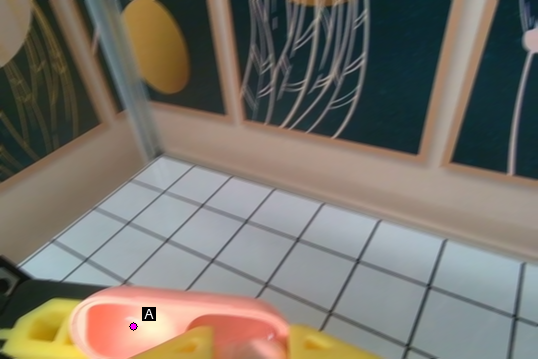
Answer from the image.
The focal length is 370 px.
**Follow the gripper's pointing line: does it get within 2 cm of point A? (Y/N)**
N

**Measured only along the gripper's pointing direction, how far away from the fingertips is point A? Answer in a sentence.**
Measured along the approach axis, the fingertips are short of point A by 0.9 cm.

